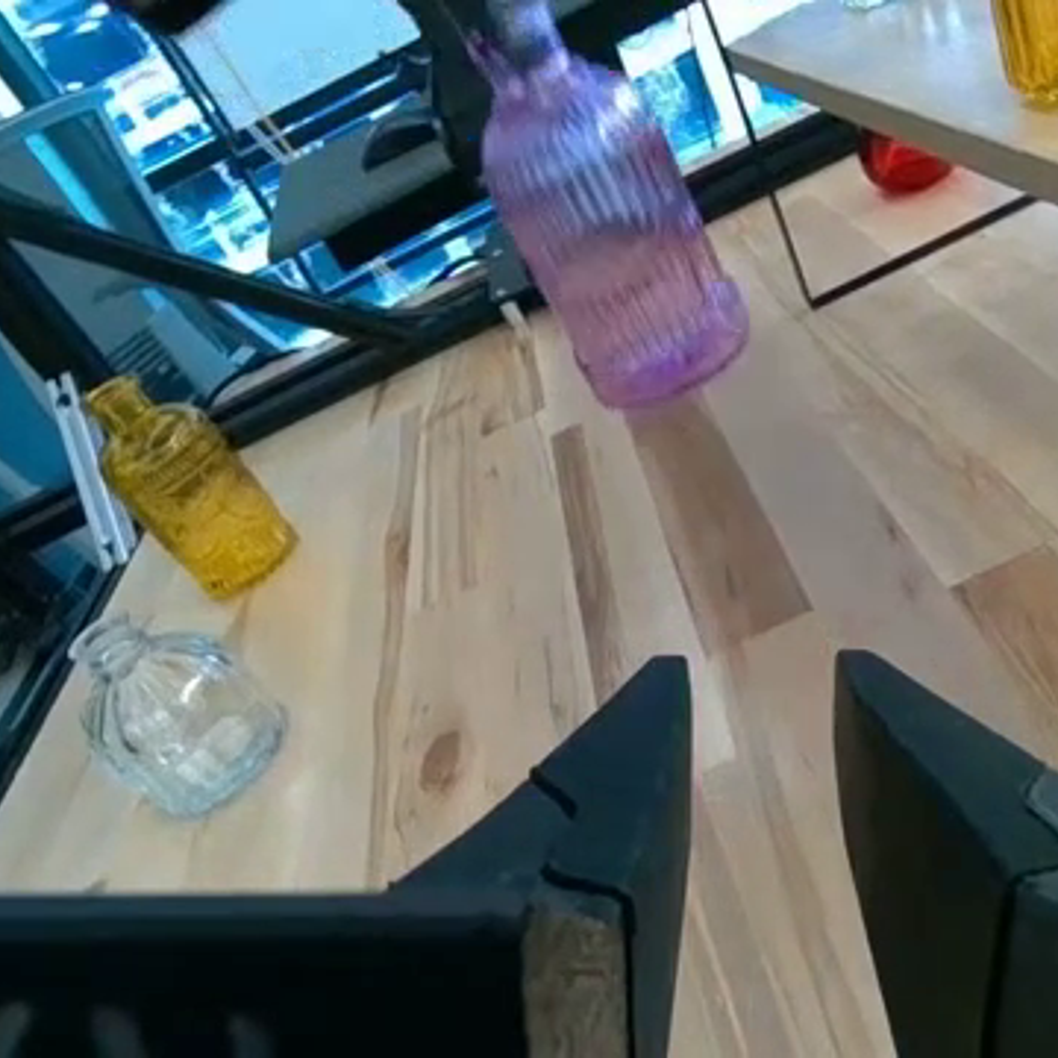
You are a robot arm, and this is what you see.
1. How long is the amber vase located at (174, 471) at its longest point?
Approx. 13.0 cm
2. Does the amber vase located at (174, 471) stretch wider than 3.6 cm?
Yes
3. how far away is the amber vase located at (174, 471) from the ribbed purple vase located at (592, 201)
Approx. 33.1 cm
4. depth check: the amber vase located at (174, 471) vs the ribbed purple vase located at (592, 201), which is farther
The amber vase
